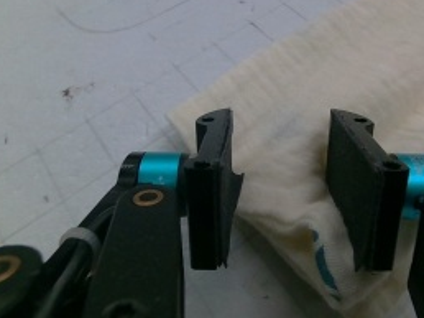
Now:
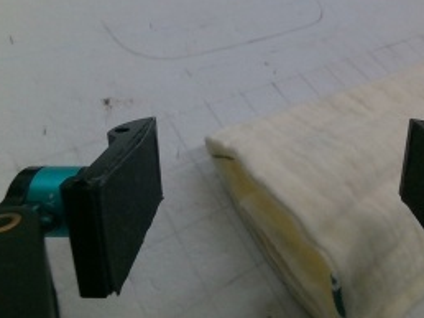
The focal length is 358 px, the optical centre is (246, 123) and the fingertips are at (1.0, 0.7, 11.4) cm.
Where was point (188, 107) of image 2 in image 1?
[154, 76]
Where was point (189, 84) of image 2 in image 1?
[154, 50]
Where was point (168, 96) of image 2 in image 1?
[132, 69]
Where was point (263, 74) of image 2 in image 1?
[239, 15]
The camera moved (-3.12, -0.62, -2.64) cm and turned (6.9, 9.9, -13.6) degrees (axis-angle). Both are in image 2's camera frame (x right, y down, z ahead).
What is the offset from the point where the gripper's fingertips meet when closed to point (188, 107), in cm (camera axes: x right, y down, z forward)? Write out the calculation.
Same point in image 1: (154, 76)
Lens distortion: small
Without the rotation = (154, 76) rotated by (-6.9, -9.9, 13.6) degrees = (96, 89)
Disparity in x = 96 - 188 = -92 px
Pixels from centre = 96 - 246 = -150 px
Depth = (focal length × move right - pixels from centre × move ahead) / disparity = (358 × (-3.12) - (-150) × (-2.64)) / (-92) = (-1116.96 - 396) / (-92) = -1512.96 / (-92) = 16.4 cm
Right of the camera = (x - centre x) × depth / focal length = (188 - 246) × 16.4 / 358 = -2.7 cm
Down from the camera = (y - centre y) × depth / focal length = (107 - 123) × 16.4 / 358 = -0.7 cm
Offset = (right, down, depth) - fingertips = (-2.7, -0.7, 16.4) - (1.0, 0.7, 11.4) = (-3.7, -1.4, 5.0) cm
If I closed now, would that point be between the fingertips? no
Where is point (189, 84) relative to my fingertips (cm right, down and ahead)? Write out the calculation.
Same point in image 1: (154, 50)
Lens distortion: small
Without the rotation = (154, 50) rotated by (-6.9, -9.9, 13.6) degrees = (104, 63)
Disparity in x = 104 - 189 = -85 px
Pixels from centre = 104 - 246 = -142 px
Depth = (focal length × move right - pixels from centre × move ahead) / disparity = (358 × (-3.12) - (-142) × (-2.64)) / (-85) = (-1116.96 - 374.88) / (-85) = -1491.84 / (-85) = 17.6 cm
Right of the camera = (x - centre x) × depth / focal length = (189 - 246) × 17.6 / 358 = -2.8 cm
Down from the camera = (y - centre y) × depth / focal length = (84 - 123) × 17.6 / 358 = -1.9 cm
Offset = (right, down, depth) - fingertips = (-2.8, -1.9, 17.6) - (1.0, 0.7, 11.4) = (-3.8, -2.6, 6.2) cm
If I closed now, would that point be between the fingertips? no
